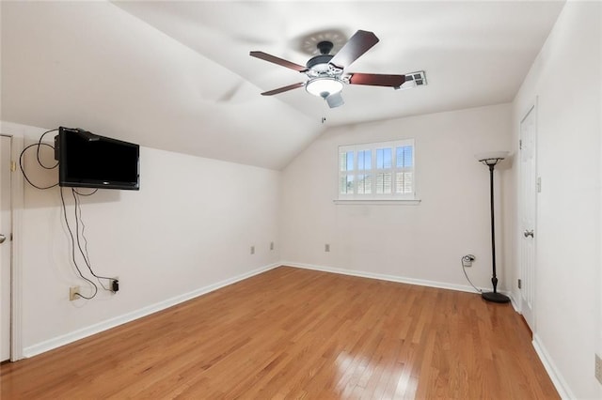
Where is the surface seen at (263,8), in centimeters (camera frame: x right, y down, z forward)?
(-25, -129, 184)

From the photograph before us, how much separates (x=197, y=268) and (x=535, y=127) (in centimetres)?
398

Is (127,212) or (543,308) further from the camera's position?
(127,212)

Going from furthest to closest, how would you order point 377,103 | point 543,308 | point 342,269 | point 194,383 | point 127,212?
point 342,269, point 377,103, point 127,212, point 543,308, point 194,383

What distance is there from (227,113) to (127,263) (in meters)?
1.99

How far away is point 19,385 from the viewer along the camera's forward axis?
5.97ft

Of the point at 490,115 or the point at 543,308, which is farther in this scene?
the point at 490,115

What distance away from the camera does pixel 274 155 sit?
468cm

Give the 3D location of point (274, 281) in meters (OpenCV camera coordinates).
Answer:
(-0.42, 1.26, 4.22)

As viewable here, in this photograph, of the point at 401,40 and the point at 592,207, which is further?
the point at 401,40

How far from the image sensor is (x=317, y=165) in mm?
4961

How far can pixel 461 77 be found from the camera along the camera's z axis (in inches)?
111

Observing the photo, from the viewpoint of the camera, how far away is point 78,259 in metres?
2.47

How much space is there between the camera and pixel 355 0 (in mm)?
1761

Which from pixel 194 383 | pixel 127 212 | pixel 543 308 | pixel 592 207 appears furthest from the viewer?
pixel 127 212

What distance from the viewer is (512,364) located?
6.73 feet

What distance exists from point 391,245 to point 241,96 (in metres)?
3.06

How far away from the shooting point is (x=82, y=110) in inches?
92.0

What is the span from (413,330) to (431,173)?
2324mm

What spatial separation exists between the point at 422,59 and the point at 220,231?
10.7ft

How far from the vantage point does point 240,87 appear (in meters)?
2.98

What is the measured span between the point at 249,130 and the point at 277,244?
233 cm

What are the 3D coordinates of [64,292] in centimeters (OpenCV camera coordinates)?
(-207, 81, 238)
